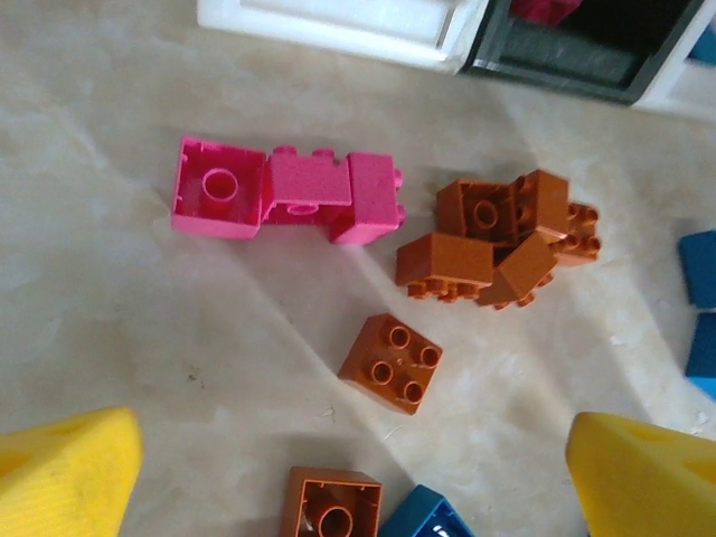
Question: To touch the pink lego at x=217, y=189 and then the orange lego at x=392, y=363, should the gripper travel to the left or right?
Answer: Right

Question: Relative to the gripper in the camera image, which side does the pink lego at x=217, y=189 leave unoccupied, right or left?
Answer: Right

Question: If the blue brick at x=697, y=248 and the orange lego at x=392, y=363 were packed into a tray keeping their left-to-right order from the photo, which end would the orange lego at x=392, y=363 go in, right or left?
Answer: Left

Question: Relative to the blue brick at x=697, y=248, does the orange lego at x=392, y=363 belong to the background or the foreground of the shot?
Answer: The foreground

